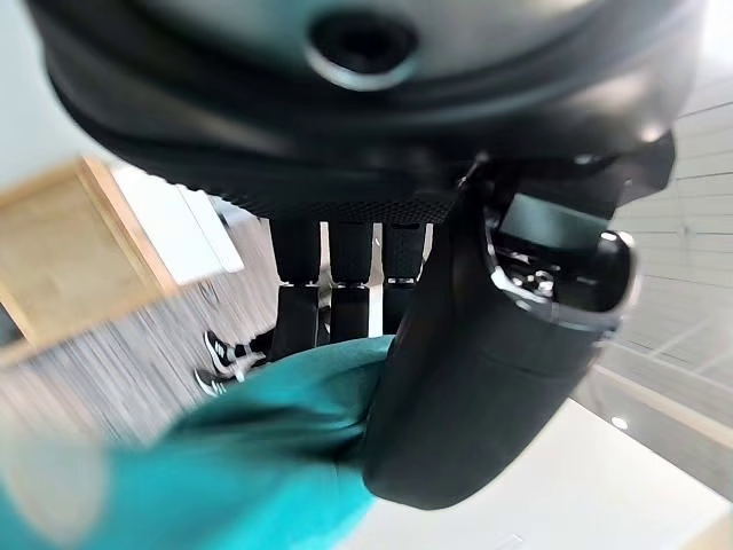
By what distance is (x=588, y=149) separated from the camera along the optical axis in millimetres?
55

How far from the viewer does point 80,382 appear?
3.316 ft

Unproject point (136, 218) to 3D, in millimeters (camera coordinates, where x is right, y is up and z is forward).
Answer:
(-640, 183, 900)

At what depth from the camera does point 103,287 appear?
0.899 metres

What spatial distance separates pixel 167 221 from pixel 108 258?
0.169 meters

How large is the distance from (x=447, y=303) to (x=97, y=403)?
1.326 meters

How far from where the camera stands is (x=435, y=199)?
8.1 cm

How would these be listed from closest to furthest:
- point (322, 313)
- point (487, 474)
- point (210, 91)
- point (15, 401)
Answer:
point (210, 91) < point (487, 474) < point (322, 313) < point (15, 401)

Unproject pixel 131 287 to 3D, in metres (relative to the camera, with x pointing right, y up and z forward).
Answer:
(-0.662, 0.005, 0.911)

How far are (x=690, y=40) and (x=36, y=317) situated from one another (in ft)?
4.128

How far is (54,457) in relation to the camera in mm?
101

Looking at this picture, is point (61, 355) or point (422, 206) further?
point (61, 355)

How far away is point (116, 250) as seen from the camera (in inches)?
35.00

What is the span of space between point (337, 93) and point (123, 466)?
0.374 ft

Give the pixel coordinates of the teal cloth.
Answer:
(251, 457)

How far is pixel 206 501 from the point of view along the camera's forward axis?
0.327ft

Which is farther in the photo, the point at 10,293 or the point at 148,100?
the point at 10,293

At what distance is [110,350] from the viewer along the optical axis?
3.871 feet
